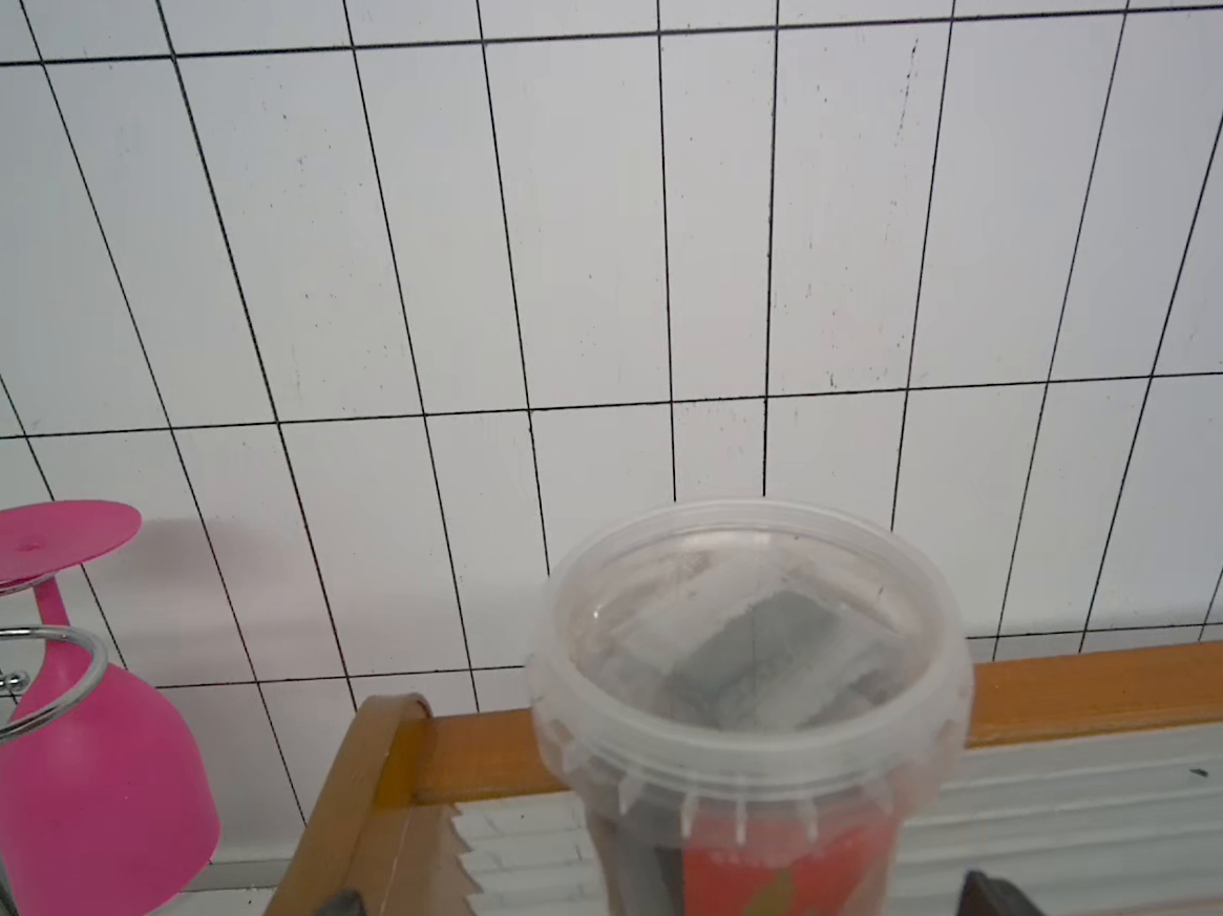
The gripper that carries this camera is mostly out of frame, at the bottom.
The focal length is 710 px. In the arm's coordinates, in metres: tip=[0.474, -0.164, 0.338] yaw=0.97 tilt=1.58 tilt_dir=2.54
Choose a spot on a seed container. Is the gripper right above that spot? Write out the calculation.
Seed container: pixel (751, 750)
Going straight down, the gripper lands at: (654, 912)
Error right in the picture ≈ 0.012 m
Error up in the picture ≈ 0.003 m
Picture right, in the arm's axes = (cos(yaw), sin(yaw)) = (cos(0.97), sin(0.97)) = (0.565, 0.825)
Picture up, in the arm's axes = (-sin(yaw), cos(yaw)) = (-0.825, 0.565)
Move = error right × picture right + error up × picture up = 0.012 × (0.565, 0.825) + 0.003 × (-0.825, 0.565) = (0.004, 0.012) m
Goal = tip + move = (0.474, -0.164) + (0.004, 0.012) = (0.478, -0.152) m
Length of the move = √(0.004² + 0.012²) = 0.013 m
Lined up (within 0.02 m)? 0.013 < 0.02, so yes
